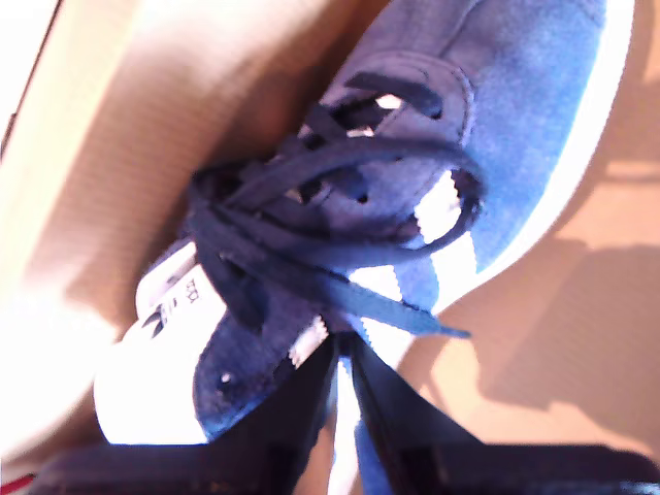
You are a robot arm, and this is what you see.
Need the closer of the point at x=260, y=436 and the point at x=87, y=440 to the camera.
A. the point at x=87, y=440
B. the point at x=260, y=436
B
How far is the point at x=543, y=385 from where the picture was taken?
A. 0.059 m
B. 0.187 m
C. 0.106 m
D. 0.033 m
B
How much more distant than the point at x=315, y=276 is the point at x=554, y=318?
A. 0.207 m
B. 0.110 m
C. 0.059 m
C
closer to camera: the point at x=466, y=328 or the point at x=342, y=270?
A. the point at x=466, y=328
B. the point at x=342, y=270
B
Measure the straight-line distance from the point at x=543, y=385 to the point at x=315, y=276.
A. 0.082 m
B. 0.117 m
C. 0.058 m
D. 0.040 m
B
